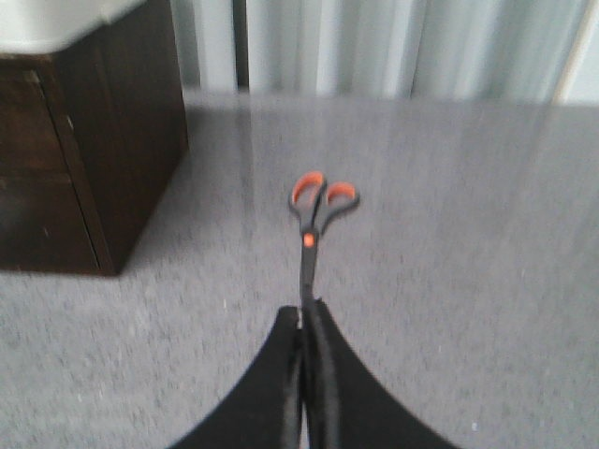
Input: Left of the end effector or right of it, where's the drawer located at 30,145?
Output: left
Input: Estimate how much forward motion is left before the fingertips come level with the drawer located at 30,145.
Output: about 22.3 cm
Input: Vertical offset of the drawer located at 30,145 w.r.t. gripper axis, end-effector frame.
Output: up: 0.1 cm
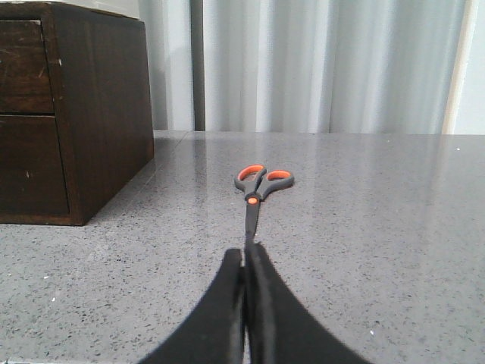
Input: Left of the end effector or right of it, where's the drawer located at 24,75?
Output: left
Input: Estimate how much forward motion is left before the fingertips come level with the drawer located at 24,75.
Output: about 23.8 cm
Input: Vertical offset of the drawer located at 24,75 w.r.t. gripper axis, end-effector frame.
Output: up: 3.5 cm
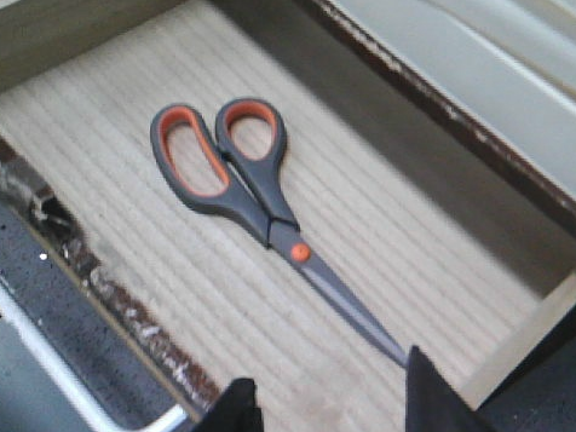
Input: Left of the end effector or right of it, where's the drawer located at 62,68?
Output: left
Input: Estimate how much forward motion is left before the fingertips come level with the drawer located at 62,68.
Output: about 27.0 cm
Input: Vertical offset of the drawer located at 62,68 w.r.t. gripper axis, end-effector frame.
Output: up: 4.9 cm
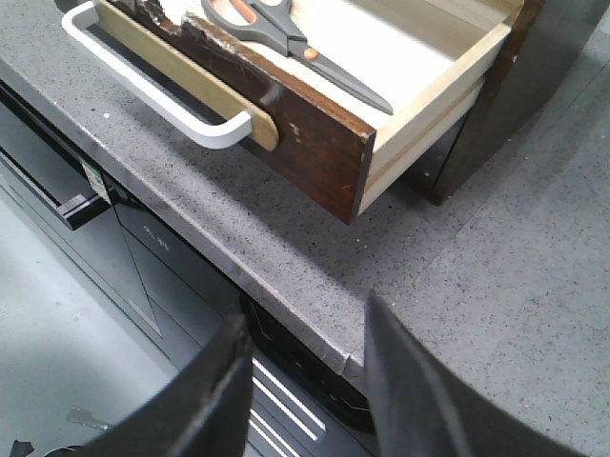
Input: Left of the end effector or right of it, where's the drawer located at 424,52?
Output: right
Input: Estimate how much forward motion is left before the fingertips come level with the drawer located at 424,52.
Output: about 29.2 cm
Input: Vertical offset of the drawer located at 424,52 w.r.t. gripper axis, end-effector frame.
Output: up: 6.2 cm
